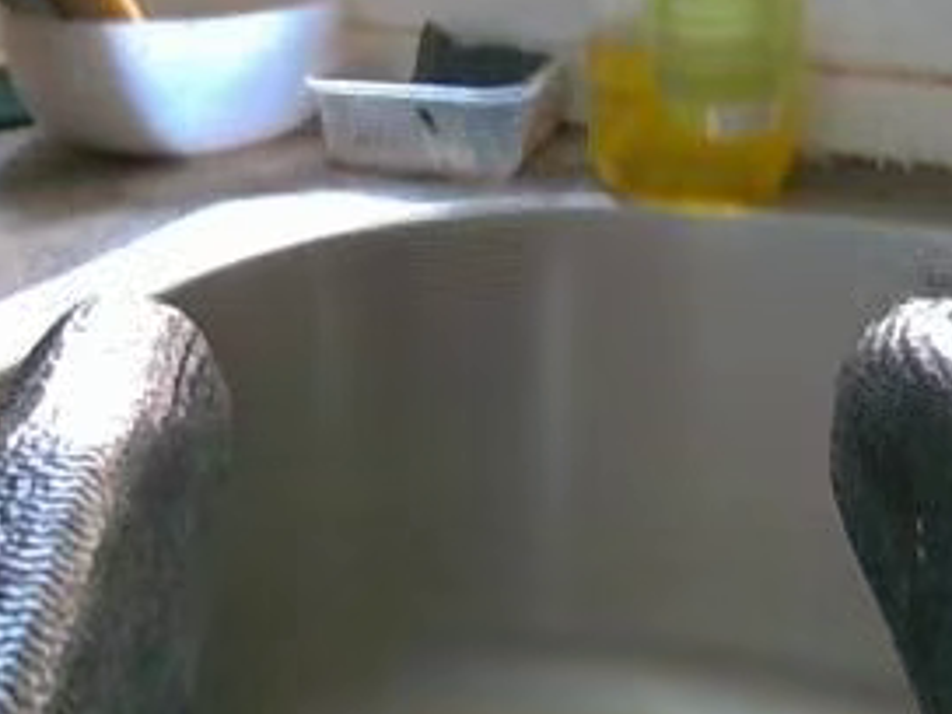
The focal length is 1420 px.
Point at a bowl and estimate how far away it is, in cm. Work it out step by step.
Location: (187, 82)
Edge pixels: (17, 85), (327, 65)
Apparent size = sqrt((327 - 17)**2 + (85 - 65)**2) = 311 px
Actual size ~ 11.3 cm
Distance = focal length * actual size / apparent size = 1420 * 11.3 / 311 = 51.6 cm
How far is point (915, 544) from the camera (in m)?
0.090
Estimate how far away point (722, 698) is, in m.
0.473
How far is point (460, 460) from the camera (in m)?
0.459
